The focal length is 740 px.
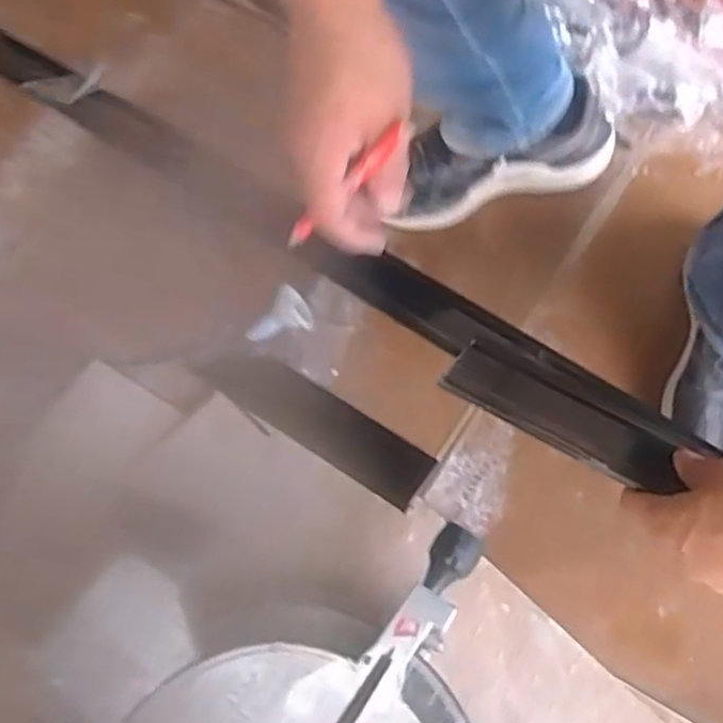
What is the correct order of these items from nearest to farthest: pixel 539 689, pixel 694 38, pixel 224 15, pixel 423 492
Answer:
pixel 539 689, pixel 423 492, pixel 694 38, pixel 224 15

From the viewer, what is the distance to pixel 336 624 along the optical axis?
0.649 meters

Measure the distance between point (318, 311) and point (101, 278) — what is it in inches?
10.28

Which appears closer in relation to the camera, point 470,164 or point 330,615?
point 330,615

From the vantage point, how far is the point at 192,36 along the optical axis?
99.7cm

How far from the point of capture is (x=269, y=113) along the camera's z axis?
91.8cm

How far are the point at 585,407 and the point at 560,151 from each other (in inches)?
13.82

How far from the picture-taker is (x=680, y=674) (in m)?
0.618

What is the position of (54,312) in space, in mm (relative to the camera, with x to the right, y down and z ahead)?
(-336, -54, 841)

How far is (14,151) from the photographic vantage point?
3.035 ft

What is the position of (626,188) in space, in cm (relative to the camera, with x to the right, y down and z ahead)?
(30.8, -20.1, 84.6)

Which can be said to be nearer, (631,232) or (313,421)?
(313,421)

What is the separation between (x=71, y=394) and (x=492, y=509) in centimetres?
44.3

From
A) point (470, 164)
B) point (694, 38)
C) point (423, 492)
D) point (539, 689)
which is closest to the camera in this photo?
point (539, 689)

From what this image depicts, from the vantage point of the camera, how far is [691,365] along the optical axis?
70.0cm

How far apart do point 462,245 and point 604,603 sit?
1.317 feet

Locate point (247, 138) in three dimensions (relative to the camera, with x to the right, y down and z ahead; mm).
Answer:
(-139, -274, 920)

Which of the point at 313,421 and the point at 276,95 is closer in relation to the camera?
the point at 313,421

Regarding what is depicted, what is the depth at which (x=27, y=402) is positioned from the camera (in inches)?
30.87

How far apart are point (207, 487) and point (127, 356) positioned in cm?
18.4

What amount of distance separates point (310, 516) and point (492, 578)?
177 millimetres

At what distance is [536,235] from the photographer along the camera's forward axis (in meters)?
0.830

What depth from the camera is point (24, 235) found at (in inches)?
34.74
